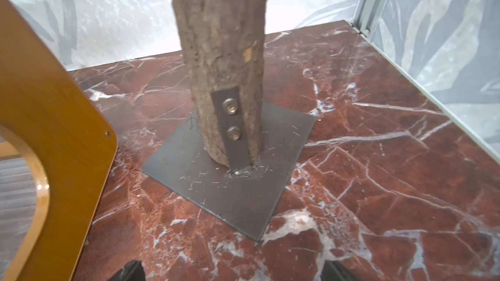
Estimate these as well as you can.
Operator: In the wrist cam, what up/down offset separates the end effector's pointing axis from the metal strap located at <235, 148>, in inches? Round it. Return JSON. Use signs: + is up.
Robot: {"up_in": 1}
Operator: What's the distance from my viewpoint to the metal strap located at <235, 148>, in inches? Round it. Return JSON.
Robot: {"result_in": 6}
